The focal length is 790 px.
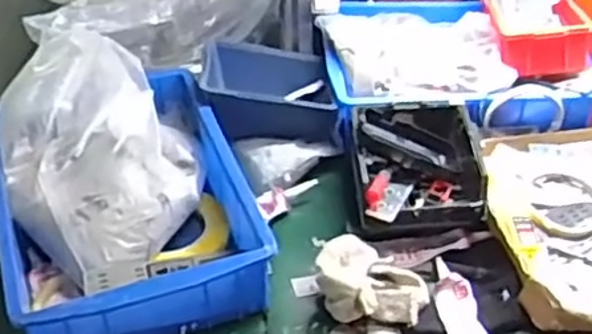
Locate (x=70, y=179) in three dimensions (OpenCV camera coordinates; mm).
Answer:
(-191, 11, 727)

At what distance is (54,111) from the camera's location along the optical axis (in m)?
0.773

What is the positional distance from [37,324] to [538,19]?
0.585 meters

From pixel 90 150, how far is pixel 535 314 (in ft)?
1.394

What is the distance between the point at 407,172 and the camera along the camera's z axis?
77.3 cm

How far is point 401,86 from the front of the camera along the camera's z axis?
0.827 m

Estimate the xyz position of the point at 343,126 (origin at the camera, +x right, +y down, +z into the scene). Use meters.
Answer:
(0.050, -0.041, 0.813)

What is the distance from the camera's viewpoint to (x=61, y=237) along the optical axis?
70.1cm

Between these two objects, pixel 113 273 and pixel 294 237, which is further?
pixel 294 237

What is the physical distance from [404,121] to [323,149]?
9.3 centimetres

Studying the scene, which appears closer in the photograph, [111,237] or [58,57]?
[111,237]

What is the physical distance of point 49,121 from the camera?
76.9cm

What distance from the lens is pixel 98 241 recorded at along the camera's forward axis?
703 mm

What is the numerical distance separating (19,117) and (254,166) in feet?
0.715

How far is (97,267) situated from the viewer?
0.694 m

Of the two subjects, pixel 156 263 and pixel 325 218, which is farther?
pixel 325 218

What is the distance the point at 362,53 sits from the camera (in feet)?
2.742

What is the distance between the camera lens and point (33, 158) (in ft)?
2.459

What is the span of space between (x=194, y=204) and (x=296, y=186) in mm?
110

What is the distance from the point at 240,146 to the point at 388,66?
0.176m

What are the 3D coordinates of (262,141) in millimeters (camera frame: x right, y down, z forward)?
(-32, -27, 848)
